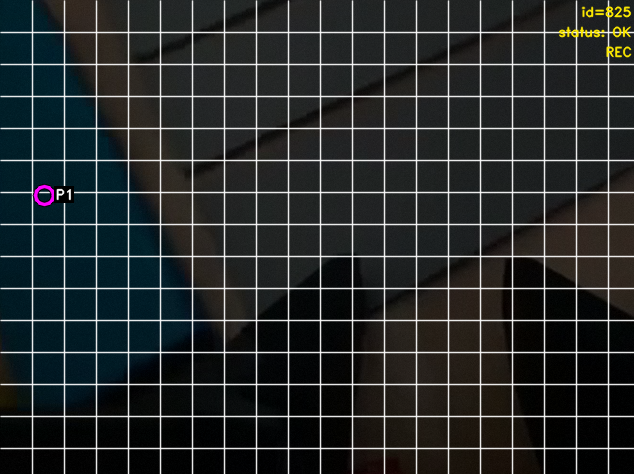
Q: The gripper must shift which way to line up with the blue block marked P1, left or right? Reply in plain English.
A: left
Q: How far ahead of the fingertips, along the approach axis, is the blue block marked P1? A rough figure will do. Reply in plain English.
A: Around 10 mm forward.
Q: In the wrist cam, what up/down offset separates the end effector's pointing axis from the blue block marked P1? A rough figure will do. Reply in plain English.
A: 12 mm up in the wrist view.
